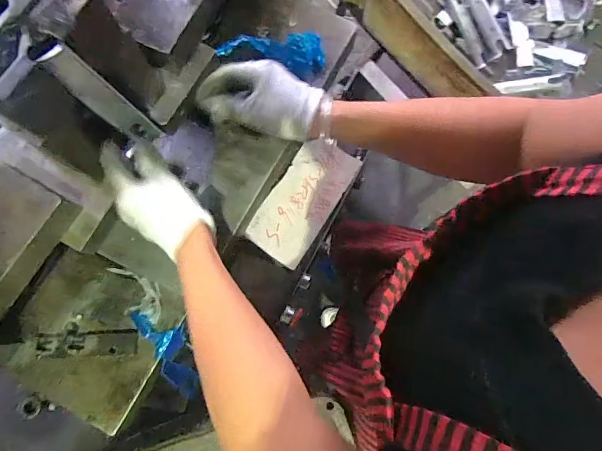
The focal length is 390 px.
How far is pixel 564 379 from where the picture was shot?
150 mm

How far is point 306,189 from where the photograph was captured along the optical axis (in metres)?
0.59

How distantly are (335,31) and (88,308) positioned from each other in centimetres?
49.0

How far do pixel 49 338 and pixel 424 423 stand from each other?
44.4 centimetres

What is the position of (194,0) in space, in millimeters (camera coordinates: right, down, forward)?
(-121, -255, 438)

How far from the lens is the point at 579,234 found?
0.18 metres

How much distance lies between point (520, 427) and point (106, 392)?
441mm

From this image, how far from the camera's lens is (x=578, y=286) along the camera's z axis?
172 millimetres

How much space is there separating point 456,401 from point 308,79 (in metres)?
0.45

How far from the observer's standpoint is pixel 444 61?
620 millimetres

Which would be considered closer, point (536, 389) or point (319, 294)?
point (536, 389)

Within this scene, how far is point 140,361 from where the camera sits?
1.458 feet

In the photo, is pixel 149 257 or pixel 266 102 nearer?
pixel 266 102

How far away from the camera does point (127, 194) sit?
14.58 inches

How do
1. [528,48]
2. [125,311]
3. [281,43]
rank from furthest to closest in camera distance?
[528,48] → [281,43] → [125,311]

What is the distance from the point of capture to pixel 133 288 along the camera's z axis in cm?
46.9

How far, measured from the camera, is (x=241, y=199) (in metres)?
0.50

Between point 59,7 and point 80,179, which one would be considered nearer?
point 59,7

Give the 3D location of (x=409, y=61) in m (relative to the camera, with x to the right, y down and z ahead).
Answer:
(0.197, -0.298, 0.701)

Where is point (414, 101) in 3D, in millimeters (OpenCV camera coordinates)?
(108, -118, 368)

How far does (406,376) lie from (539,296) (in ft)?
0.27

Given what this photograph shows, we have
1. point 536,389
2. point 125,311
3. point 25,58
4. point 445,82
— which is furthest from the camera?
point 445,82

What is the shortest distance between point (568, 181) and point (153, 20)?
1.436 feet
